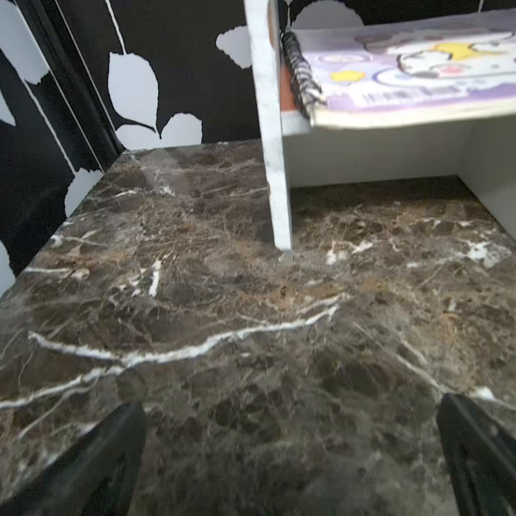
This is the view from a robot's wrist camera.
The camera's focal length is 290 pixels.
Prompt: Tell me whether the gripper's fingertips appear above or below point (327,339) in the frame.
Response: below

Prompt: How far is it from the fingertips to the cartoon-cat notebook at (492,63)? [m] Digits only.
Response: 0.179

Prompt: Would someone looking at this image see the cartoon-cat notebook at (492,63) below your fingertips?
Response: no

